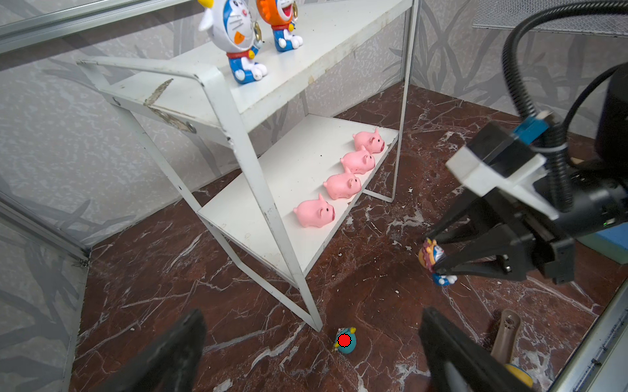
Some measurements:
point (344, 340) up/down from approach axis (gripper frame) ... Down 8 inches
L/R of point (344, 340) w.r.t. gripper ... Right
